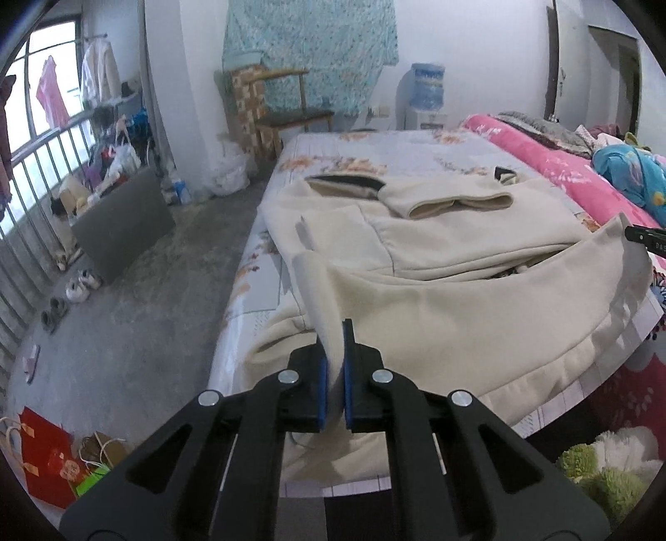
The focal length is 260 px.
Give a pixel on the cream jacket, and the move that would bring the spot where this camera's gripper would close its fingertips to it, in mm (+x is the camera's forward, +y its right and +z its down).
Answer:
(450, 246), offset (117, 121, -54)

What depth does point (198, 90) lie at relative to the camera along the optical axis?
1203 millimetres

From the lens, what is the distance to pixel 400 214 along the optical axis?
0.30m

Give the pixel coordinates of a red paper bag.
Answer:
(44, 462)

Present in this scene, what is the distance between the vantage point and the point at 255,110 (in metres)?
1.53

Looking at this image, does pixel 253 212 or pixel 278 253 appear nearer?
pixel 278 253

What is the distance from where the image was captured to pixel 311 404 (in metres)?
0.07

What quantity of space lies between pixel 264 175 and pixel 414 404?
1.79m

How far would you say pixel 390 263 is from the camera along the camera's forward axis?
0.23m

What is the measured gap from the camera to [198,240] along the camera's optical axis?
1.16 metres

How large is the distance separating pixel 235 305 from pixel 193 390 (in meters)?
0.61

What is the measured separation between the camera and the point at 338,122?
71.39 inches

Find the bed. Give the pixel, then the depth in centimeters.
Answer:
(396, 144), 57.2 centimeters

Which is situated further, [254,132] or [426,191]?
[254,132]

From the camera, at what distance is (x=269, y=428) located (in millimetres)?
53

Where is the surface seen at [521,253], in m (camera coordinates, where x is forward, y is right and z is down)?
(0.217, 0.196, -0.012)

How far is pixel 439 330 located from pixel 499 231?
17.8 cm

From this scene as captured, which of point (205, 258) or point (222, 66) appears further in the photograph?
point (222, 66)

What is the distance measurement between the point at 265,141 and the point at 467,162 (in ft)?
5.17

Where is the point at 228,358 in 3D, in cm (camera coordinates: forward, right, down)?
(19.3, -9.0, 8.0)
